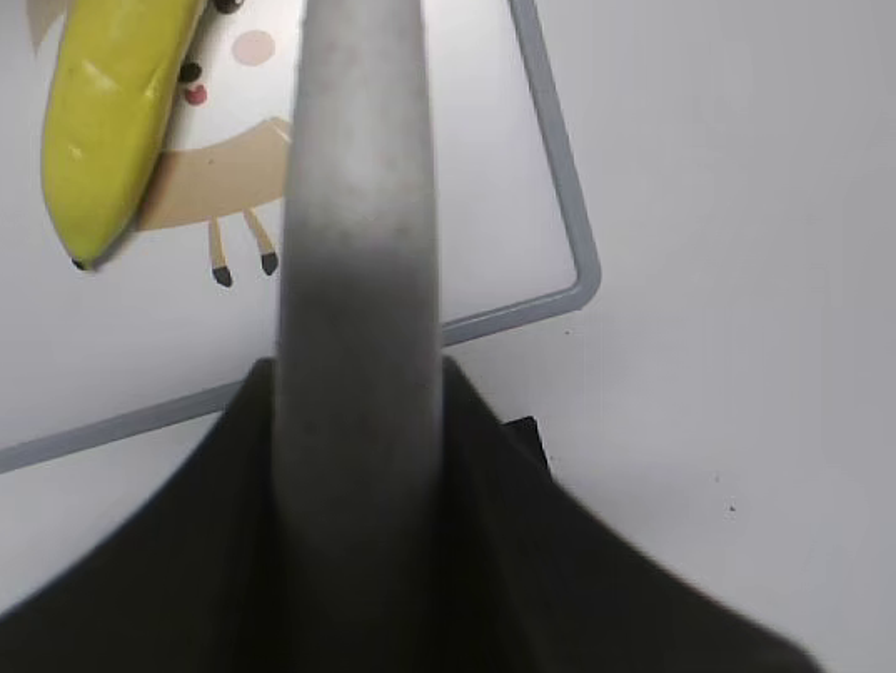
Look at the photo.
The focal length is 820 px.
### Quick one: fingertip distance to the pale speckled knife handle at (356, 428)?
4.4 centimeters

